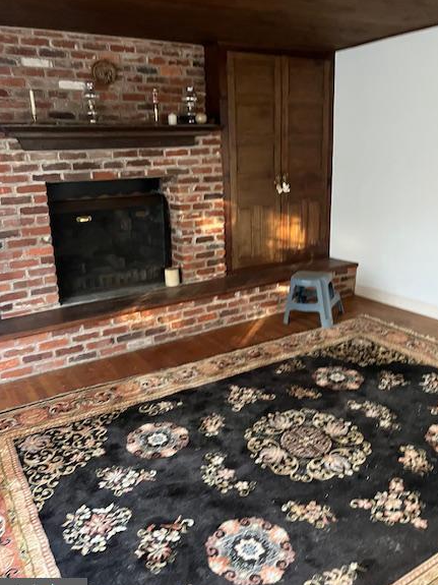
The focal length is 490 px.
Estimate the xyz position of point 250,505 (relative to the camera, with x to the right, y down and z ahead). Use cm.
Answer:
(13, 87, 204)

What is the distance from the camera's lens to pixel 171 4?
2885mm

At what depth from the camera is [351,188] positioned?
4695 millimetres

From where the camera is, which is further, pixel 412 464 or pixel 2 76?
pixel 2 76

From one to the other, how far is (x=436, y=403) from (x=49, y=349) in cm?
245

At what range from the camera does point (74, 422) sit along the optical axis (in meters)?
2.70

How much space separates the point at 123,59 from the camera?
3705 mm

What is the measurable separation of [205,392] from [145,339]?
899 millimetres

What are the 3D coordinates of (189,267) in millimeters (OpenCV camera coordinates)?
(-252, -218, 4228)

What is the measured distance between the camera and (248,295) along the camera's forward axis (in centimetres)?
415

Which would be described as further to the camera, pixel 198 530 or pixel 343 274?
pixel 343 274

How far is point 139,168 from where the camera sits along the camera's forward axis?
3.84 meters

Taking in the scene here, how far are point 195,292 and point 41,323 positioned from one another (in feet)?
3.93

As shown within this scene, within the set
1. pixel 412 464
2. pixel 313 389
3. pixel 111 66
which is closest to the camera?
pixel 412 464

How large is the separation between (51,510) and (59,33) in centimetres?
304

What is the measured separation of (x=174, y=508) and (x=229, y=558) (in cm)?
35

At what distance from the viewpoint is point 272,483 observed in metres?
2.16

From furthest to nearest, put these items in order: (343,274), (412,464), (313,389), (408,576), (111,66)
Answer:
(343,274) > (111,66) > (313,389) > (412,464) > (408,576)

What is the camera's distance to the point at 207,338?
3.84 metres

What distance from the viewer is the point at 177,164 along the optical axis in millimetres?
4009

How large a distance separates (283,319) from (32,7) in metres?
2.80

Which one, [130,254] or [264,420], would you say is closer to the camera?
[264,420]

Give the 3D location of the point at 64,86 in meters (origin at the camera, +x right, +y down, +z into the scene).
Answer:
(-1.10, -1.46, 3.51)
